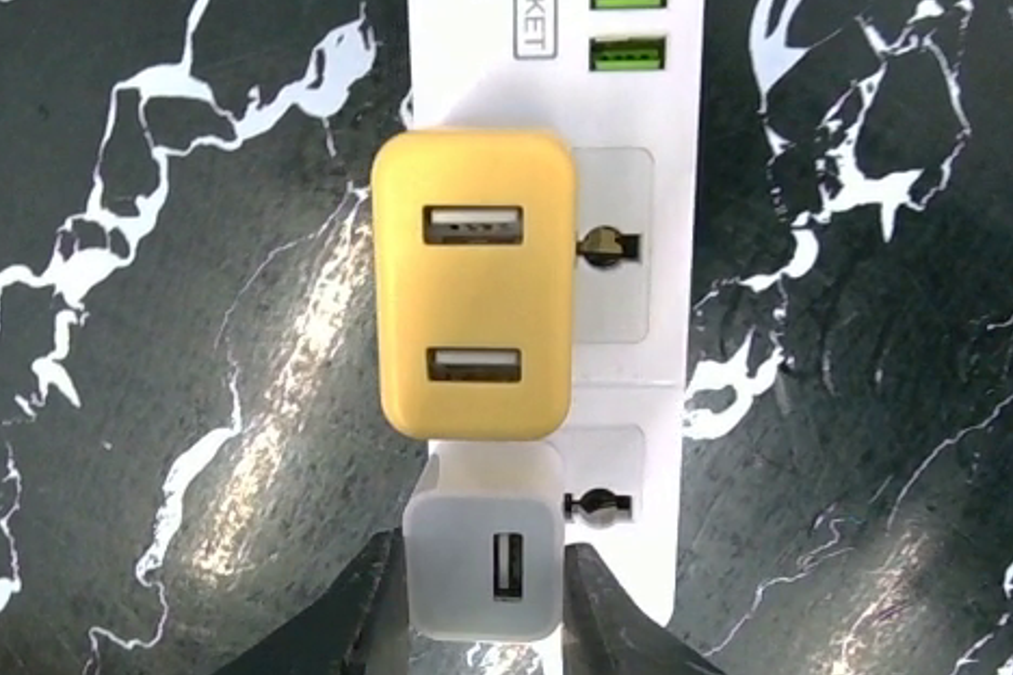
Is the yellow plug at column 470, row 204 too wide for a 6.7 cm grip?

no

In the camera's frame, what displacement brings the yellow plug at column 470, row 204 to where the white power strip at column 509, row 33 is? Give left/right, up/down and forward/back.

right 1 cm / up 3 cm / forward 2 cm

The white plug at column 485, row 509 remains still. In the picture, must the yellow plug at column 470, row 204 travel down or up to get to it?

down

